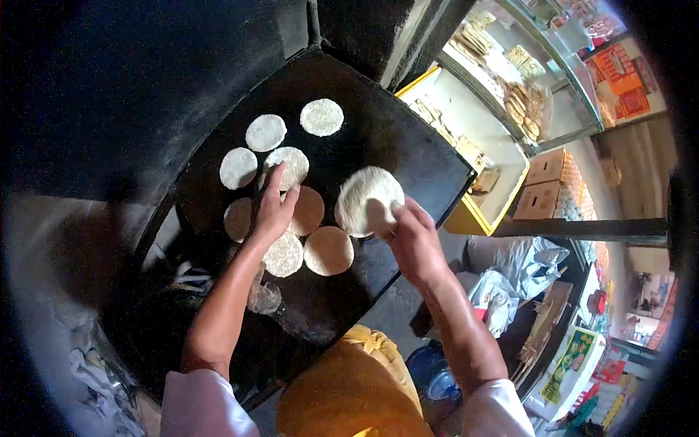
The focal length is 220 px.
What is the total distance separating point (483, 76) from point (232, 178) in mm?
963

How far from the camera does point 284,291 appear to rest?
0.478 m

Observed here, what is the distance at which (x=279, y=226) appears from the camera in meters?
0.368

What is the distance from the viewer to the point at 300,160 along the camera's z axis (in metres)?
0.479

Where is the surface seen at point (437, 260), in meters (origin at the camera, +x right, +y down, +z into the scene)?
(0.127, 0.052, 0.281)

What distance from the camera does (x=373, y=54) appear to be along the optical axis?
0.533 metres

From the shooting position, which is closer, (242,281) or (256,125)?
(242,281)

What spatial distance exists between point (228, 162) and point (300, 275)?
324mm

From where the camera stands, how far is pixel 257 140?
485 millimetres

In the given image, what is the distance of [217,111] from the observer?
50.2cm

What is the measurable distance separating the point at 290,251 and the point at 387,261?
0.697 feet

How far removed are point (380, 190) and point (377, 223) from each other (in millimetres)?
161

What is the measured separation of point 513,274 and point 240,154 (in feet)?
3.895

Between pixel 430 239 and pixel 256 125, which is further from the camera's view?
pixel 256 125

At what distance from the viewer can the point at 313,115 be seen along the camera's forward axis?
48.8cm

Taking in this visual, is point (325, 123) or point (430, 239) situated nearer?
point (430, 239)

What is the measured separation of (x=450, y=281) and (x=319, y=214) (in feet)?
0.996

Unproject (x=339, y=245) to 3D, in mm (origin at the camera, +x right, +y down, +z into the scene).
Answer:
(-10, 50, 483)

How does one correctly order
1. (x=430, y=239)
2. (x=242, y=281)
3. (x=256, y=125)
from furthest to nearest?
(x=256, y=125)
(x=242, y=281)
(x=430, y=239)

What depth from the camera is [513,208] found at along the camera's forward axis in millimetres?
1126

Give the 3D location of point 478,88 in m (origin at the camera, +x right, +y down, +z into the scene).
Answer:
(0.529, -0.523, 0.645)

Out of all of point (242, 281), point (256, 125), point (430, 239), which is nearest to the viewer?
point (430, 239)

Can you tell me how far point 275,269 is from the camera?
475 millimetres
